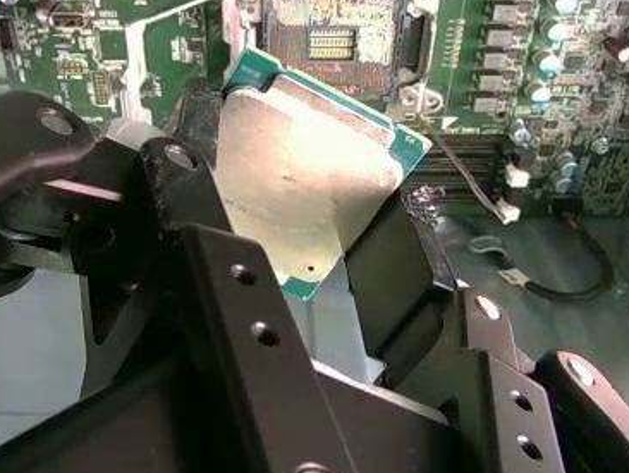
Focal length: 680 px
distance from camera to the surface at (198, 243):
0.090 m
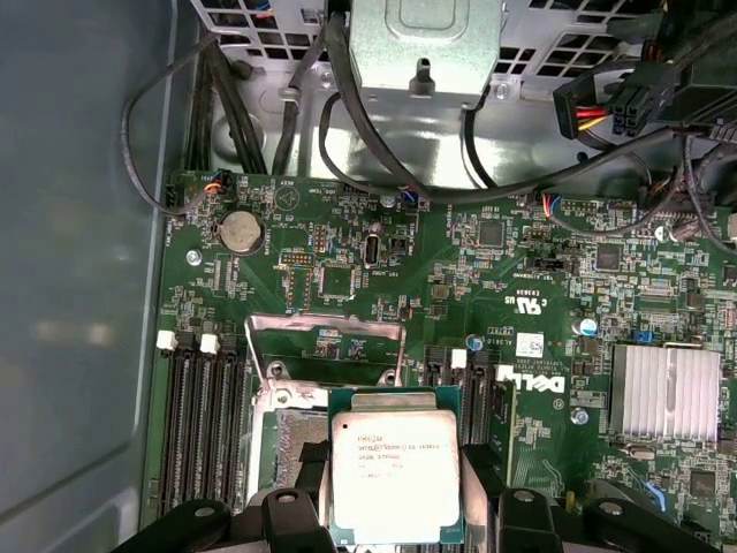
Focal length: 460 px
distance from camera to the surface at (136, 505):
0.221 m
